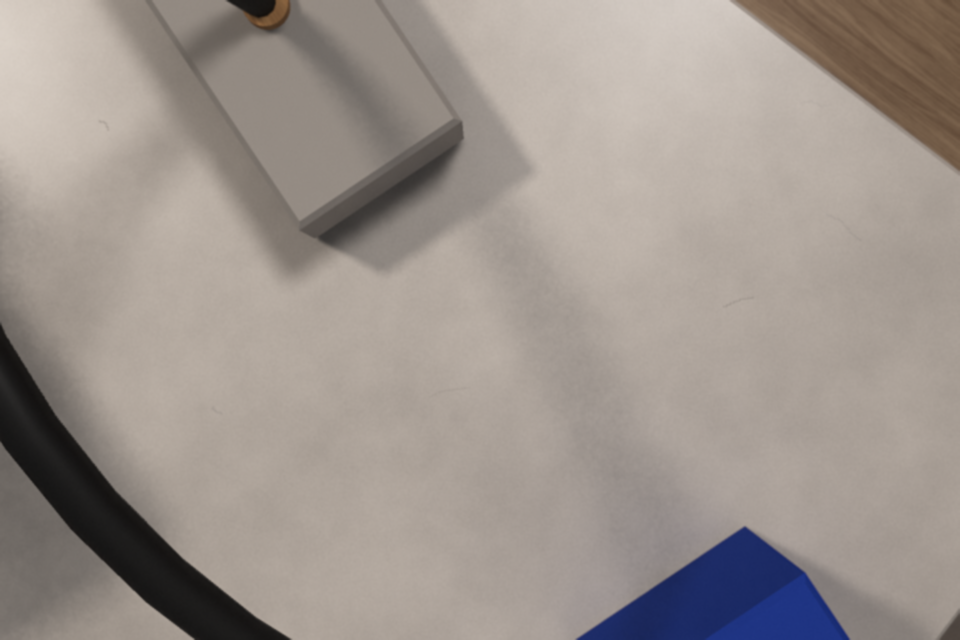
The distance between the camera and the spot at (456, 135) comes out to 38.9 centimeters.
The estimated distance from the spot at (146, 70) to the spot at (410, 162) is 10.3 centimeters.
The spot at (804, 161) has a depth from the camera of 40.8 centimeters.
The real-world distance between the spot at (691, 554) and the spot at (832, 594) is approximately 5.1 centimeters.
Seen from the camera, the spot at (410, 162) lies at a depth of 38.2 centimeters.
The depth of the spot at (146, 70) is 40.8 centimeters.
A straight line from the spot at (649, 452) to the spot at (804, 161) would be 11.5 centimeters long.
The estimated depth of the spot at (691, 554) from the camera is 40.7 centimeters.
